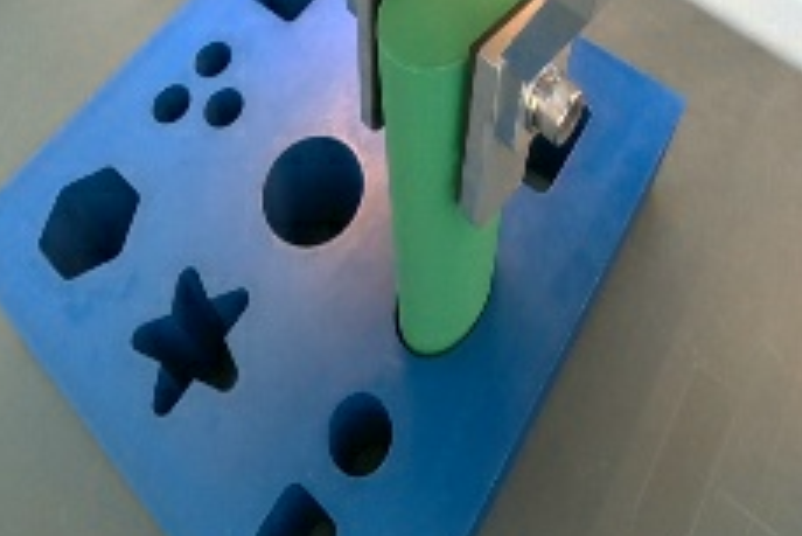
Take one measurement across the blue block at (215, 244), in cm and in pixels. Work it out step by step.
True size ≈ 23.3 cm
Opposite edges: (44, 150), (532, 418)
Size in the image = √((532 - 44)² + (418 - 150)²) = 557 px
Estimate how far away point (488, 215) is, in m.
0.144
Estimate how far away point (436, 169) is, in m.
0.142
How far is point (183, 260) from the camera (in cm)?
22.3
